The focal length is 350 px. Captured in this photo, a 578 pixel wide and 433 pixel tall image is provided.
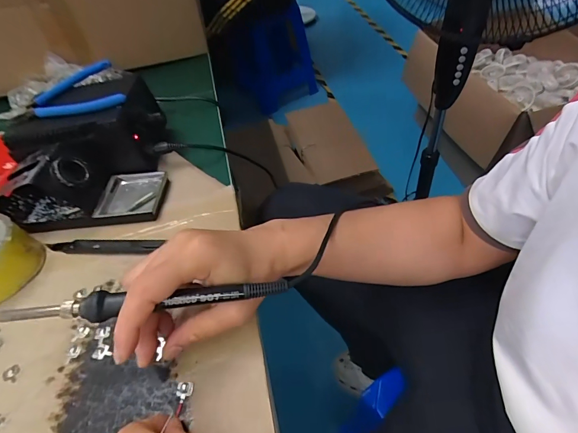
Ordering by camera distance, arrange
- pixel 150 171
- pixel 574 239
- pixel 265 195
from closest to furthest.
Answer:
pixel 574 239, pixel 150 171, pixel 265 195

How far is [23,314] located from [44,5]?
53.6 centimetres

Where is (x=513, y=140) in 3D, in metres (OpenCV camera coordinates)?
(0.653, -0.221, 0.937)

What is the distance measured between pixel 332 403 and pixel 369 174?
763 millimetres

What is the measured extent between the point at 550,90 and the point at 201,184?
4.235ft

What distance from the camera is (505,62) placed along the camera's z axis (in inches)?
51.86

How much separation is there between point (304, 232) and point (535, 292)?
214 millimetres

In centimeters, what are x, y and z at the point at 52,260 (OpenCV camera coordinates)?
(-24.8, 4.6, 40.0)

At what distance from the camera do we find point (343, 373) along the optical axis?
2.770 feet

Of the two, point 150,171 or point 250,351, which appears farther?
point 150,171

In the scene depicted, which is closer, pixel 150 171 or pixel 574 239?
pixel 574 239

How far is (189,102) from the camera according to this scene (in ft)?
1.889

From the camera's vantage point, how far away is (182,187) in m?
0.446

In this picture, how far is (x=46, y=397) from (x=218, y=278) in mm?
176

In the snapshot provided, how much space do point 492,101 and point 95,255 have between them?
135.6 cm

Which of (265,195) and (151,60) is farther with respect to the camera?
(265,195)

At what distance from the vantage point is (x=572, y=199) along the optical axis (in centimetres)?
23.6

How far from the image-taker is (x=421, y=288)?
394 millimetres

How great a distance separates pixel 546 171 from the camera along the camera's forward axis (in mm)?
264

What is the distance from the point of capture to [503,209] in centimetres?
29.8

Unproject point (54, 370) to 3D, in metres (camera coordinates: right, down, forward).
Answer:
(-0.197, 0.131, 0.323)

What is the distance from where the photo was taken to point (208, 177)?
451 millimetres

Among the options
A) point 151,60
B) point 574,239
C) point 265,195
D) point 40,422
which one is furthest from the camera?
point 265,195
